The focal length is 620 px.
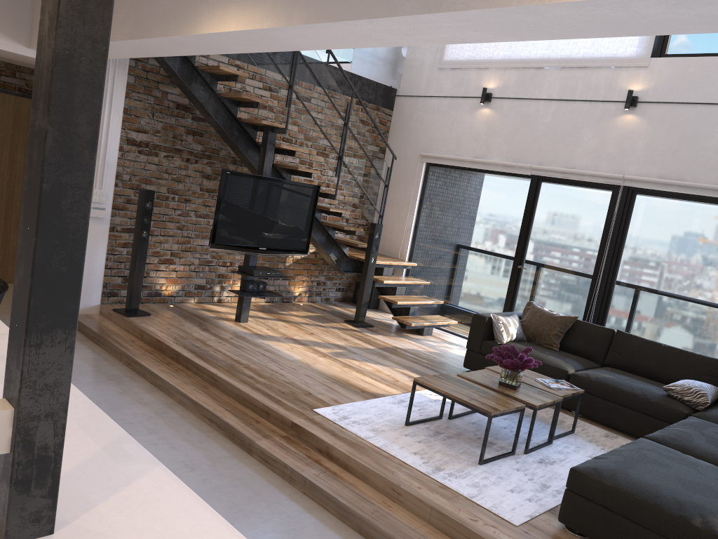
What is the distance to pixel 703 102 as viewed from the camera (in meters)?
5.75

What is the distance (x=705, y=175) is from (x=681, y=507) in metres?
3.84

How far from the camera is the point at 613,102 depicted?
6.32 metres

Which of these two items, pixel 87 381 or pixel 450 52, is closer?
pixel 87 381

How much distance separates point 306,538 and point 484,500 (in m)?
1.00

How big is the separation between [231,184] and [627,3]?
14.5 feet

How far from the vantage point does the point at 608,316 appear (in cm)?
640

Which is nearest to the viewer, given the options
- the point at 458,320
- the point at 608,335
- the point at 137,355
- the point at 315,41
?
the point at 315,41

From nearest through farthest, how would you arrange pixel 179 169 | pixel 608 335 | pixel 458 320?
pixel 608 335 → pixel 179 169 → pixel 458 320

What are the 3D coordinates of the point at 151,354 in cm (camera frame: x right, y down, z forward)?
(-174, 63, 521)

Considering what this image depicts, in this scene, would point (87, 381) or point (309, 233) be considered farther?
point (309, 233)

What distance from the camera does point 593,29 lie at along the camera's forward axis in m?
2.11

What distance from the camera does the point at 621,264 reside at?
6321 millimetres

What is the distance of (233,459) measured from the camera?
3.83 metres

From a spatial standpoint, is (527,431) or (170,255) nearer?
(527,431)

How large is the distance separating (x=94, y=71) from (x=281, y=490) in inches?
112

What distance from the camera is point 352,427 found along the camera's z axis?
13.6 ft

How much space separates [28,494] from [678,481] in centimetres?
306

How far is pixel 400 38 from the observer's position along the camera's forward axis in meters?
2.69

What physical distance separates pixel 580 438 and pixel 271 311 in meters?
3.73

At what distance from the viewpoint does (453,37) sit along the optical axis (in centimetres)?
252

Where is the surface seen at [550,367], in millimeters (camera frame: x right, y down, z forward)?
(1671, 772, 5439)

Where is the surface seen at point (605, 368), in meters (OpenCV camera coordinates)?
(2.24, 0.81, 5.66)
